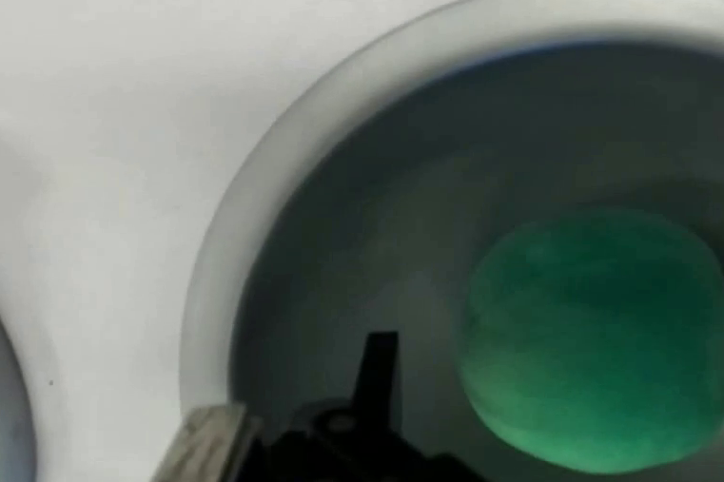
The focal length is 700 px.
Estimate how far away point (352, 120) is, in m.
0.137
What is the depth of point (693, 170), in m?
0.138
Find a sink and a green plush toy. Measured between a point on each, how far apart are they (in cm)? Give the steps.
Sink: pixel (625, 5), depth: about 12.9 cm
Green plush toy: pixel (601, 338), depth: about 13.2 cm
Gap across the image: about 6.2 cm
Depth gap = 13.2 - 12.9 = 0.3 cm
Straight-line distance = sqrt(gap across the image^2 + depth gap^2) = sqrt(6.2^2 + 0.3^2) = 6.2 cm
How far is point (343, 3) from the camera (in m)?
0.138
